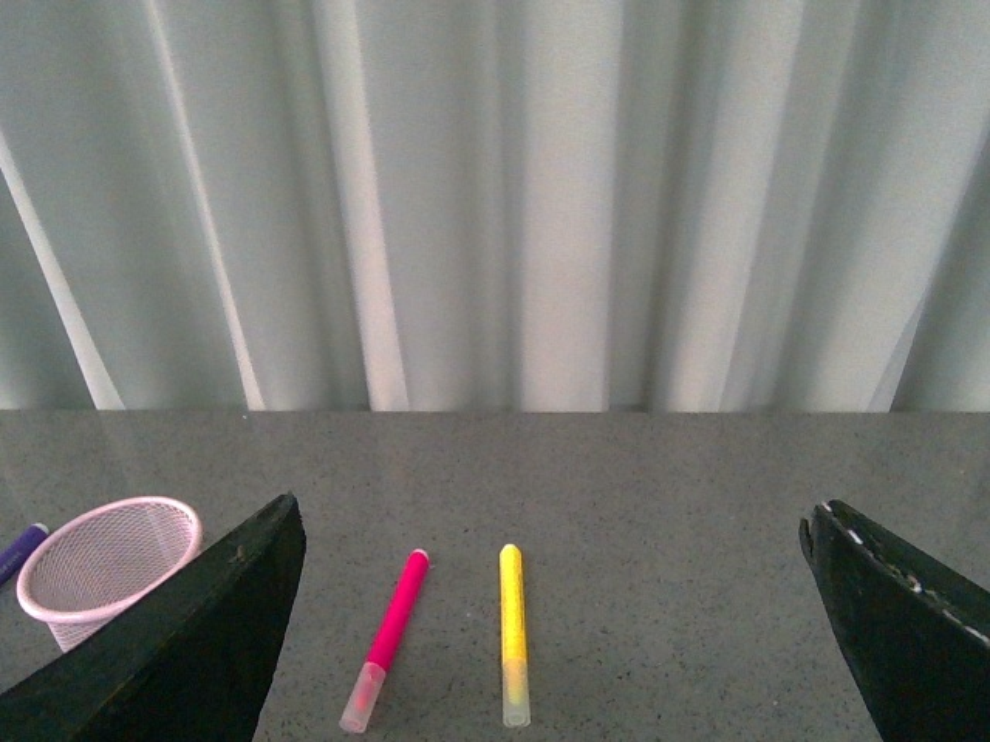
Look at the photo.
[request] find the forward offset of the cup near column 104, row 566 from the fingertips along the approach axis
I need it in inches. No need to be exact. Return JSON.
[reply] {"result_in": 7}
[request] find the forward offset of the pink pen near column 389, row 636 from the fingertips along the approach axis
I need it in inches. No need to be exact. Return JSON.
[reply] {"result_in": 7}
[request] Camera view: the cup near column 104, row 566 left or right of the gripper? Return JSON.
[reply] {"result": "left"}
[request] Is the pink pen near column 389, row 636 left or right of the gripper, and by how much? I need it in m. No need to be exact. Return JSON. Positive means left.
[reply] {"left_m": 0.08}
